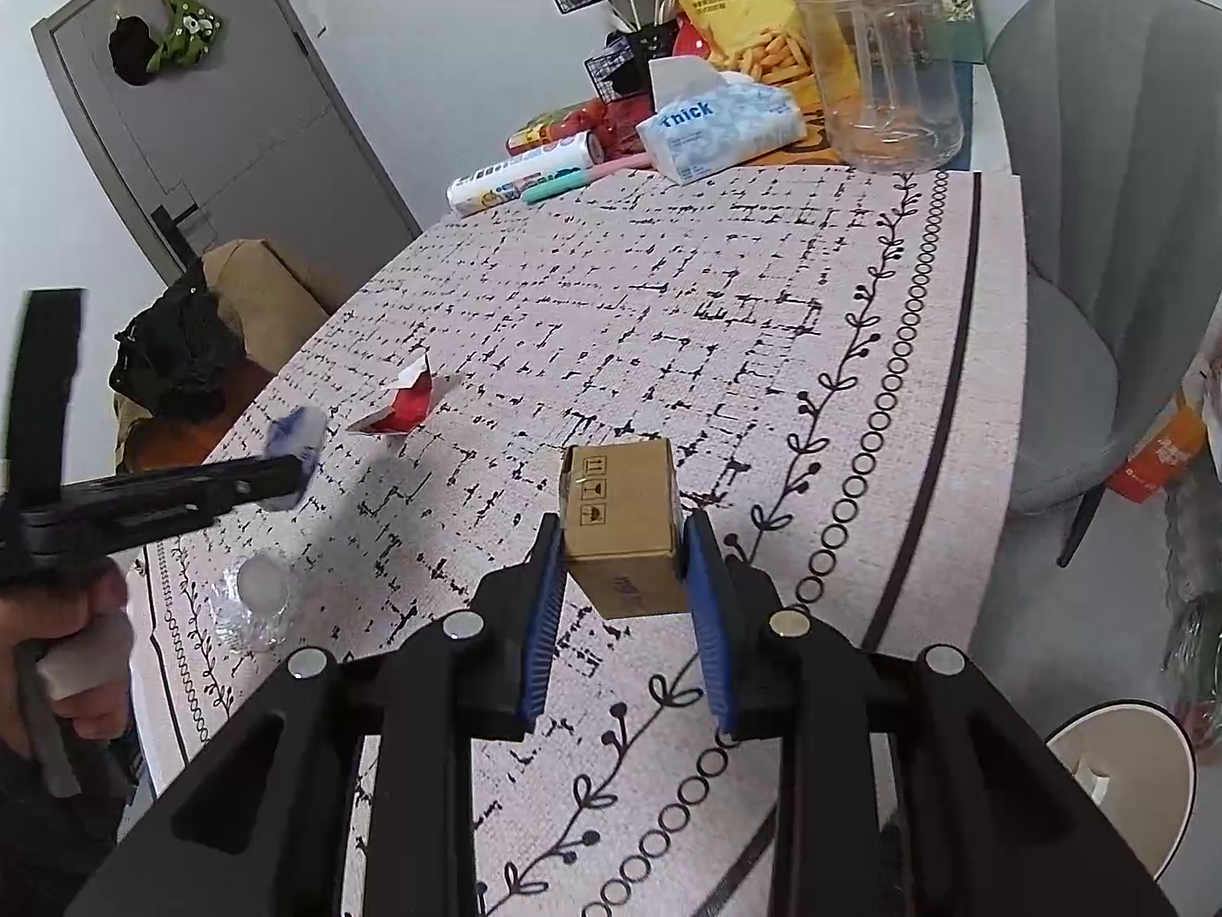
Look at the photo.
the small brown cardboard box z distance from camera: 11.5 centimeters.
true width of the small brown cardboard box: 2.5 centimeters.
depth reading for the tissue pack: 41.7 centimeters.
